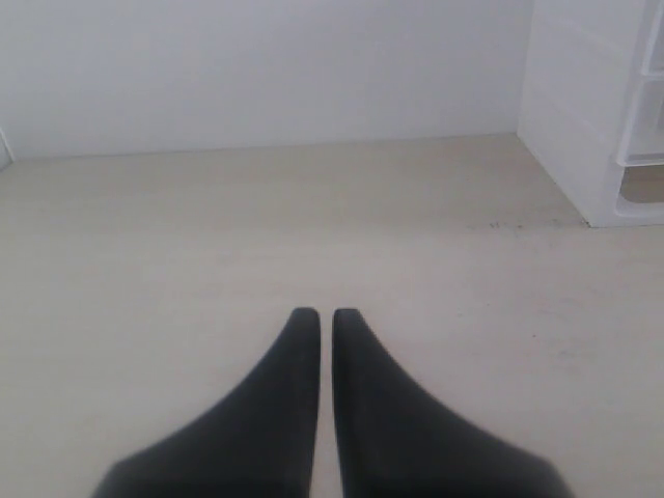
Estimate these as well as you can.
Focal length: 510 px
From the camera's point of view, which is nearer: the point at x=329, y=223 or the point at x=63, y=403?
the point at x=63, y=403

From the camera's point of view, which is nearer: the point at x=206, y=267 or the point at x=561, y=351?
the point at x=561, y=351

From the camera's point of view, which is nearer: the point at x=188, y=132 or the point at x=110, y=331?
the point at x=110, y=331

what depth is the point at x=203, y=286 at
Measure in centimeters. Round it.
42 cm

Kindly provide the distance between the point at x=63, y=403 and the point at x=329, y=223. Measure in centimeters. Round it.
26 cm

